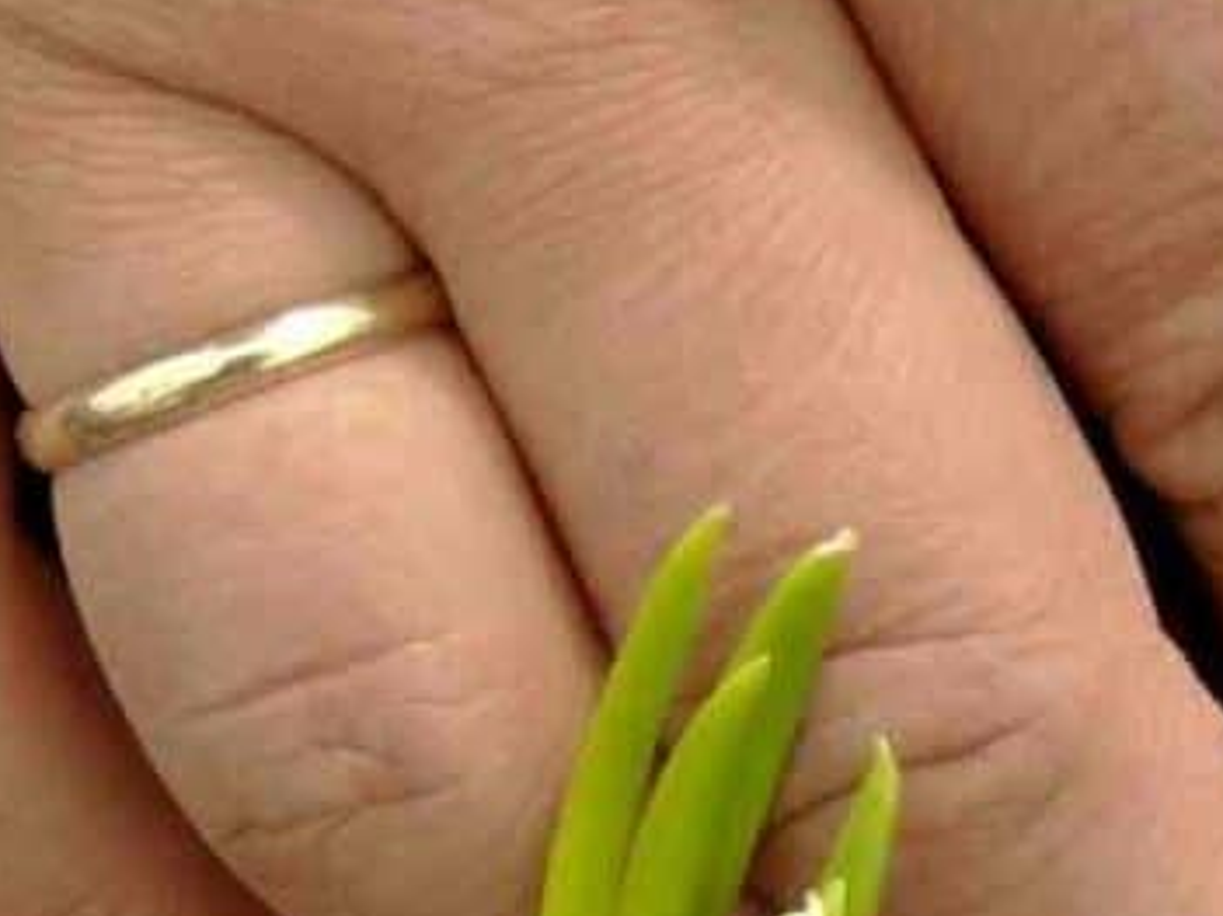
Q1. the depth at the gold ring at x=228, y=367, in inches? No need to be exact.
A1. It's 13 in away.

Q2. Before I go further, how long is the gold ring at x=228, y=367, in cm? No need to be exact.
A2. It's about 2 cm long.

